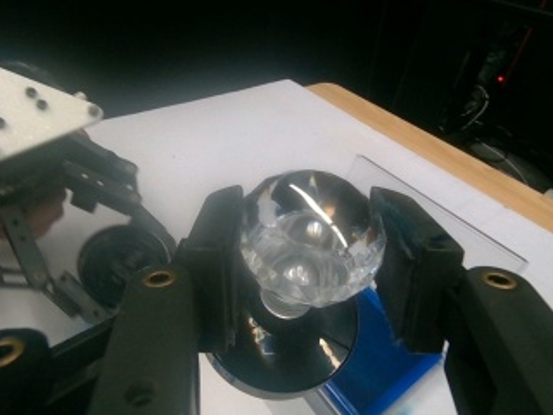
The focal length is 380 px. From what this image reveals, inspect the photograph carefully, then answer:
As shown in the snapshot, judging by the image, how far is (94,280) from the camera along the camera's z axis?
22.0 cm

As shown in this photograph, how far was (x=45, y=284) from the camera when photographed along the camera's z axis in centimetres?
20.3

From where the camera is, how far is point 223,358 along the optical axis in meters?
0.10

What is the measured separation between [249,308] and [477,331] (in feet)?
0.18

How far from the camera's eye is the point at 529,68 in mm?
1670

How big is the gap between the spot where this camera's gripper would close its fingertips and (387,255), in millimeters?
28

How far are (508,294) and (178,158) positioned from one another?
1.349 ft

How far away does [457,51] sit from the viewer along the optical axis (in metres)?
1.36

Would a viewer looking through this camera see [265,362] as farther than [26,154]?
No

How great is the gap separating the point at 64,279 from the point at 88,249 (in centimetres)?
2.1

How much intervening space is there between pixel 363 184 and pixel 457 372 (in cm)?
23.3

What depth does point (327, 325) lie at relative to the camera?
4.04 inches

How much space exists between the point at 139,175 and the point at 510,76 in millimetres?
1943

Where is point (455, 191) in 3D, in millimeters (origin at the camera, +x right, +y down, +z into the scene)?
(204, -19, 428)

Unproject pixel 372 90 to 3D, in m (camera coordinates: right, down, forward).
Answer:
(0.378, -0.460, 1.478)

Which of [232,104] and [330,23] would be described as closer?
[232,104]

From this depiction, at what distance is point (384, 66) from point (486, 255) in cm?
131.1

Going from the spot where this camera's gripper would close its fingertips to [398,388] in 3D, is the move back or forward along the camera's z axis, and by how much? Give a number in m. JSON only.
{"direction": "forward", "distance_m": 0.121}

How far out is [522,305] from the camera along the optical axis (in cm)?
6.3

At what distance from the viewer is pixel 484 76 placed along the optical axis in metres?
1.71

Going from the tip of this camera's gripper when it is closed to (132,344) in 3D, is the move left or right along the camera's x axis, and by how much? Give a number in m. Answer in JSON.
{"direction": "left", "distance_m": 0.030}

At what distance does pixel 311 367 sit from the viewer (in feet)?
0.33

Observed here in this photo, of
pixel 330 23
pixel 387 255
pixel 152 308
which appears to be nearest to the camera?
pixel 152 308

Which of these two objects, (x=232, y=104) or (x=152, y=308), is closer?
(x=152, y=308)

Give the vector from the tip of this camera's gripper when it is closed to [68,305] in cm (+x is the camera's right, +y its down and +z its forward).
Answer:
(-12.4, 4.6, 9.3)

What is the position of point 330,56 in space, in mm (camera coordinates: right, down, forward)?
(208, -579, 1434)

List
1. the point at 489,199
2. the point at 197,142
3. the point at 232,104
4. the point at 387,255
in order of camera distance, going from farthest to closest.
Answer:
the point at 232,104 → the point at 197,142 → the point at 489,199 → the point at 387,255
